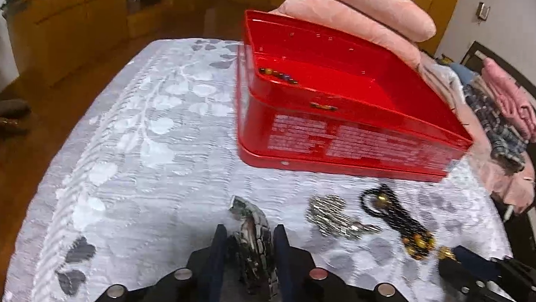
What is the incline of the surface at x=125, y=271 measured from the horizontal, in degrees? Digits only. 0
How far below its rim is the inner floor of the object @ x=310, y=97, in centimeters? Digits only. 7
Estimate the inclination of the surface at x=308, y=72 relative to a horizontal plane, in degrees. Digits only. 1
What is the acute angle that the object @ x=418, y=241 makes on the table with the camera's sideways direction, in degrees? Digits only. 57
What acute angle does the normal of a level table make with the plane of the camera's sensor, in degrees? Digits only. 43
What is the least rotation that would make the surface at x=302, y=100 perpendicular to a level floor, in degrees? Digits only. 0
